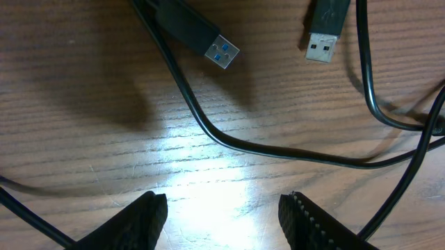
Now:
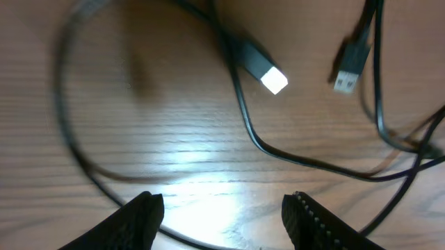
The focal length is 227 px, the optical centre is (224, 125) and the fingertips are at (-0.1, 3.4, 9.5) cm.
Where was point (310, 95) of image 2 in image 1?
[277, 68]
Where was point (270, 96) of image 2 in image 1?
[224, 74]
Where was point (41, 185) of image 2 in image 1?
out of view
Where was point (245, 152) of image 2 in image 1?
[203, 147]
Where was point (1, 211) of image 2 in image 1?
out of view
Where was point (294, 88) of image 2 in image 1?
[255, 61]
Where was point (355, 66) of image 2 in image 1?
[332, 24]
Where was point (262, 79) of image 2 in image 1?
[207, 51]
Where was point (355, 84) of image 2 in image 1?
[334, 48]
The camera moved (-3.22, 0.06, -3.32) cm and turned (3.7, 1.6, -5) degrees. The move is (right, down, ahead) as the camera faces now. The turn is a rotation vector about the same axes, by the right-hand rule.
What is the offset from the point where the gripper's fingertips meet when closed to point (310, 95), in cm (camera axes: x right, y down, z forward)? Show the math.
Match in image 1: (277, 68)
Lens distortion: small
Without the rotation = (277, 68) rotated by (-3.7, -1.6, 5) degrees = (274, 88)
Disparity in x = 274 - 310 = -36 px
Pixels from centre = 274 - 224 = 50 px
Depth = (focal length × move right - pixels from centre × move ahead) / disparity = (227 × (-3.22) - 50 × (-3.32)) / (-36) = (-730.94 - (-166)) / (-36) = -564.94 / (-36) = 15.7 cm
Right of the camera = (x - centre x) × depth / focal length = (310 - 224) × 15.7 / 227 = 5.9 cm
Down from the camera = (y - centre y) × depth / focal length = (95 - 125) × 15.7 / 227 = -2.1 cm
Offset = (right, down, depth) - fingertips = (5.9, -2.1, 15.7) - (-0.1, 3.4, 9.5) = (6.0, -5.5, 6.2) cm
Between the fingers? no
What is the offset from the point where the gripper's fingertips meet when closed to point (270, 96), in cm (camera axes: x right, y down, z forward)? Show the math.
Match in image 1: (224, 74)
Lens distortion: small
Without the rotation = (224, 74) rotated by (-3.7, -1.6, 5) degrees = (221, 89)
Disparity in x = 221 - 270 = -49 px
Pixels from centre = 221 - 224 = -3 px
Depth = (focal length × move right - pixels from centre × move ahead) / disparity = (227 × (-3.22) - (-3) × (-3.32)) / (-49) = (-730.94 - 9.96) / (-49) = -740.9 / (-49) = 15.1 cm
Right of the camera = (x - centre x) × depth / focal length = (270 - 224) × 15.1 / 227 = 3.1 cm
Down from the camera = (y - centre y) × depth / focal length = (96 - 125) × 15.1 / 227 = -1.9 cm
Offset = (right, down, depth) - fingertips = (3.1, -1.9, 15.1) - (-0.1, 3.4, 9.5) = (3.2, -5.3, 5.6) cm
Between the fingers? no
